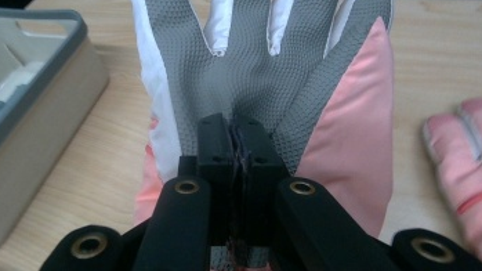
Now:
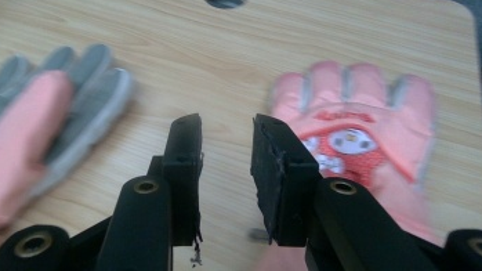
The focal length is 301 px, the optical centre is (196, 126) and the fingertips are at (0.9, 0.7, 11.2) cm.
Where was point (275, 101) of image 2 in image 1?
[438, 149]
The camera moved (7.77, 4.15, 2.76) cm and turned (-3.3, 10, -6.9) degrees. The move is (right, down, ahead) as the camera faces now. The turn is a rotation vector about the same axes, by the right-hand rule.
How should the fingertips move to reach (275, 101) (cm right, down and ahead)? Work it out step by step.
Same point in image 1: (438, 149)
Lens distortion: small
Without the rotation = (438, 149) rotated by (3.3, -10, 6.9) degrees = (358, 153)
Shift in x = 358 - 275 = 83 px
Pixels from centre = 358 - 196 = 162 px
Depth = (focal length * move right - pixels from centre * move ahead) / shift = (301 * 7.77 - 162 * 2.76) / 83 = (2338.77 - 447.12) / 83 = 1891.65 / 83 = 22.8 cm
Right of the camera = (x - centre x) * depth / focal length = (275 - 196) * 22.8 / 301 = 6.0 cm
Down from the camera = (y - centre y) * depth / focal length = (101 - 126) * 22.8 / 301 = -1.9 cm
Offset = (right, down, depth) - fingertips = (6.0, -1.9, 22.8) - (0.9, 0.7, 11.2) = (5.1, -2.6, 11.6) cm
Would closing now pinch that exact spot? no
